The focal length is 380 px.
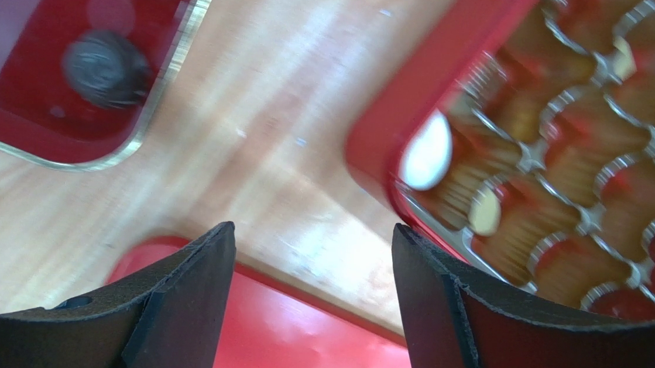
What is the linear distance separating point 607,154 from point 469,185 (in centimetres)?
6.1

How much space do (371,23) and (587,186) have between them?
0.121 m

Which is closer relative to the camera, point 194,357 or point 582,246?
point 194,357

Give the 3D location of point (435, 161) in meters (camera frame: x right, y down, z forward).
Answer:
(0.048, -0.010, 0.171)

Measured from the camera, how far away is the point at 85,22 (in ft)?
0.473

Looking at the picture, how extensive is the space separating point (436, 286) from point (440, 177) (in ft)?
0.284

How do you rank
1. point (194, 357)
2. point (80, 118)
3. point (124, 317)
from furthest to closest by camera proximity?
point (80, 118) → point (194, 357) → point (124, 317)

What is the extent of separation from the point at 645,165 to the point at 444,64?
10.9 centimetres

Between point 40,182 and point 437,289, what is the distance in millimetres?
163

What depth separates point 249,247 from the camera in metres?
0.183

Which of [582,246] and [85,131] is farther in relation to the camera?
[582,246]

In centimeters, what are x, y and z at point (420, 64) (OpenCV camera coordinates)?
(3.9, -5.1, 16.2)

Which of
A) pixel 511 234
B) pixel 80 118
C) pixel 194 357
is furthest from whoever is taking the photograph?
pixel 511 234

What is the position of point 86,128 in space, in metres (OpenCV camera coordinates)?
(-0.099, -0.023, 0.152)

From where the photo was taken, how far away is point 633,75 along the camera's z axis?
6.43 inches

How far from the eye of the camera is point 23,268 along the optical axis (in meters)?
0.162

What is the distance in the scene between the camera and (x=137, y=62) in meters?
0.144

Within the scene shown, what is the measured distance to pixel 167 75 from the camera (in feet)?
0.509

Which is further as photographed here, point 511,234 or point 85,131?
point 511,234

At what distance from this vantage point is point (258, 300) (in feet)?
0.620

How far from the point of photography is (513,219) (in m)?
0.174

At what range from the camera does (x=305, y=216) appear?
0.609ft

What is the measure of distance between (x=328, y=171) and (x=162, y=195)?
77 mm
